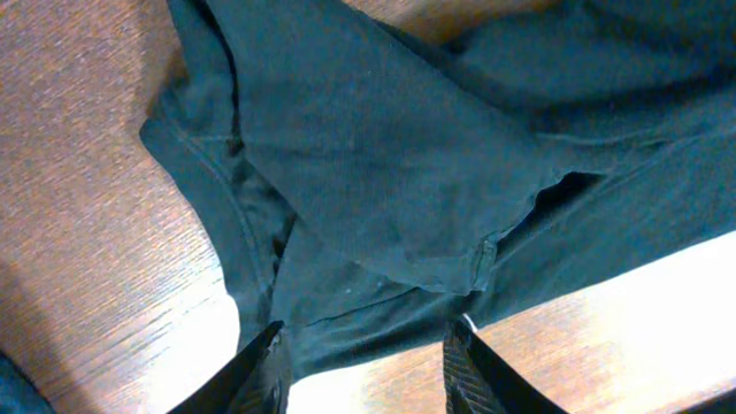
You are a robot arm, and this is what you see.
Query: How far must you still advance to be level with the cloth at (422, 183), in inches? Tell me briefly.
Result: The approach depth from the fingertips to the cloth at (422, 183) is about 4.2 inches.
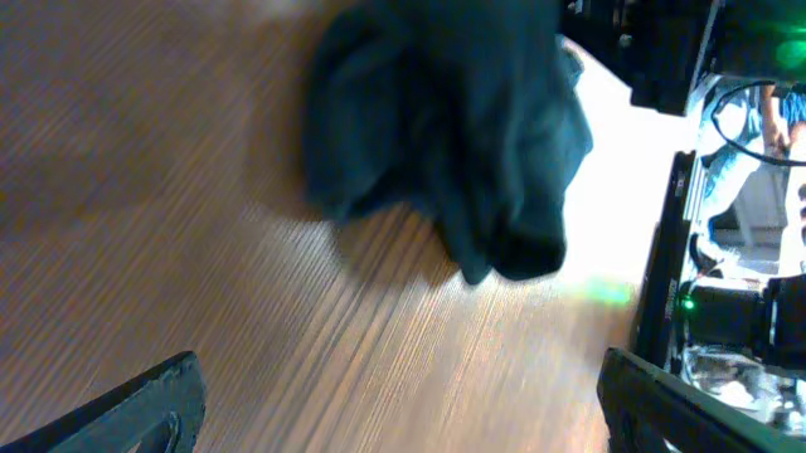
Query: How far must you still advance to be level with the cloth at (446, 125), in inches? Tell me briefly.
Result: The approach depth from the fingertips to the cloth at (446, 125) is about 4.4 inches.
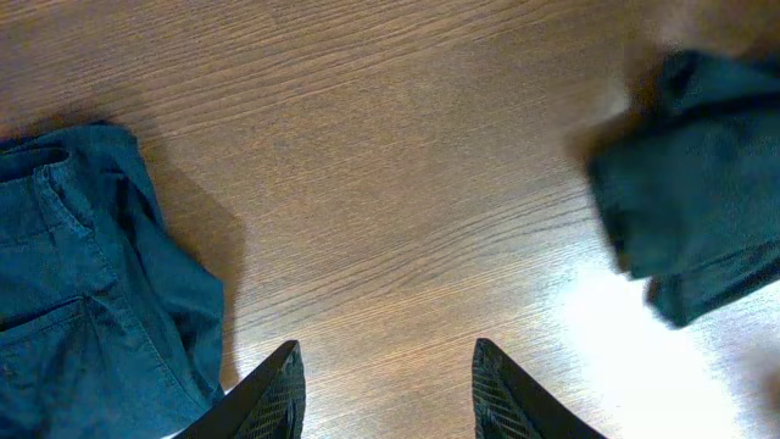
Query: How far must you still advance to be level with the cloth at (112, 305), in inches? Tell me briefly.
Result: The approach depth from the fingertips to the cloth at (112, 305) is about 5.7 inches.
